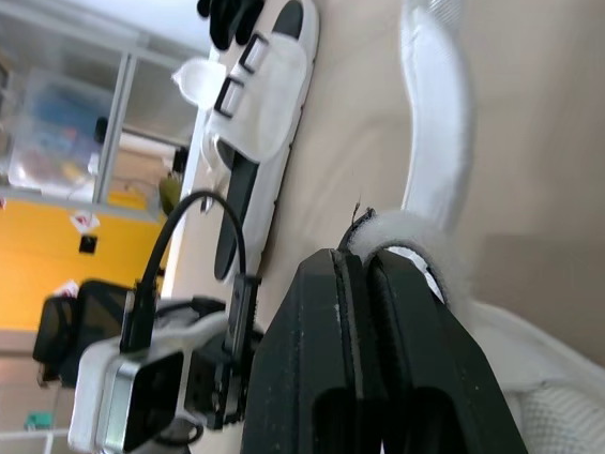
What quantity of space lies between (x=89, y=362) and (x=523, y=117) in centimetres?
21.2

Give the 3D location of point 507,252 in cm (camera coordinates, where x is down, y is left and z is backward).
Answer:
(1.0, -7.8, -15.7)

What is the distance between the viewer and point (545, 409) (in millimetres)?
93

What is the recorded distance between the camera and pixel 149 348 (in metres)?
0.209

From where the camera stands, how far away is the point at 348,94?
0.972 feet

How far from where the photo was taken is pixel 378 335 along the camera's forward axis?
65 mm

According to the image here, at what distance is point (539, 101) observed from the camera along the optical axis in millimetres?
155

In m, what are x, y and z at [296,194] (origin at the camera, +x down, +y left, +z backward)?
(-0.027, 0.005, -0.349)

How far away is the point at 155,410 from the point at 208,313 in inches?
2.83

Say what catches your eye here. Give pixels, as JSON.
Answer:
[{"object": "white strap", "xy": [434, 102]}]

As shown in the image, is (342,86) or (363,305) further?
(342,86)

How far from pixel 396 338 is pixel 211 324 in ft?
0.649

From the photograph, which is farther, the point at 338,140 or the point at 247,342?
the point at 338,140

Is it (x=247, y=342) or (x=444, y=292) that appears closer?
(x=444, y=292)

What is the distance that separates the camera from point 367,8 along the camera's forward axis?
291 mm

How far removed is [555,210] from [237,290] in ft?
0.511

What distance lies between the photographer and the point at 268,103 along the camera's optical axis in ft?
1.148

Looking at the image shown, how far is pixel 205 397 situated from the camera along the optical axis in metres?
0.218
